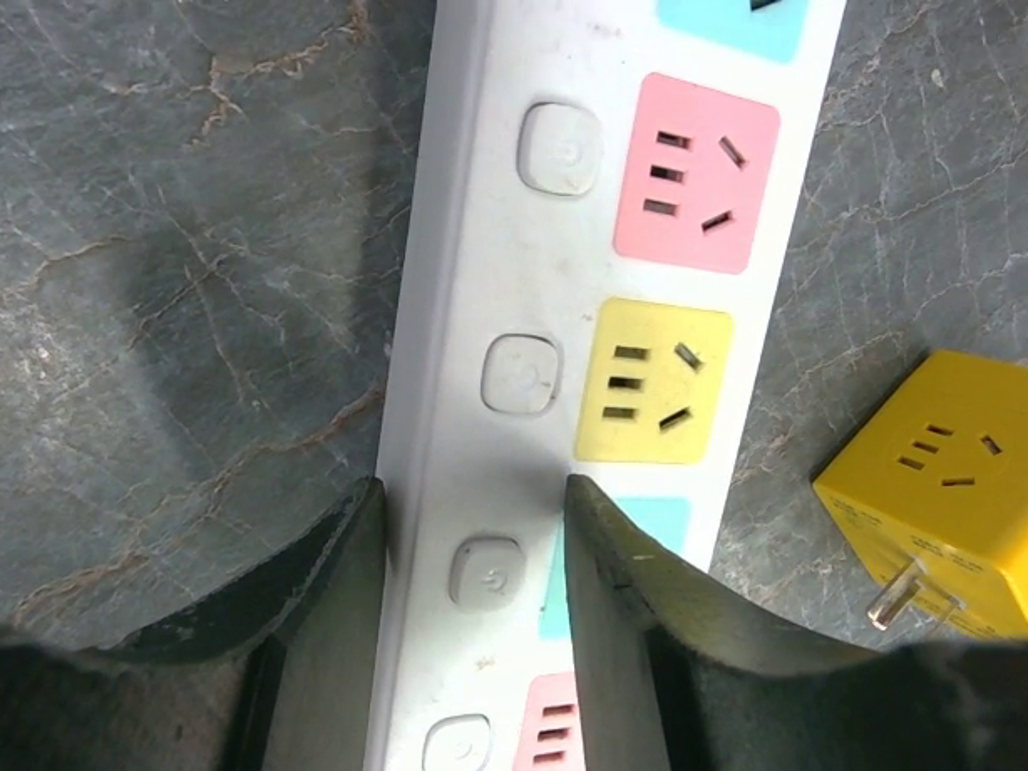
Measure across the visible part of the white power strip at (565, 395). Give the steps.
Physical size: about 7.8 cm
Edge pixels: (391, 373), (743, 419)
Size in the image = sqrt((743 - 391)^2 + (419 - 373)^2) = 355 px
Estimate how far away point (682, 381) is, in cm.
15.2
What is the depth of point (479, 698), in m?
0.15
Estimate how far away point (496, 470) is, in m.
0.14
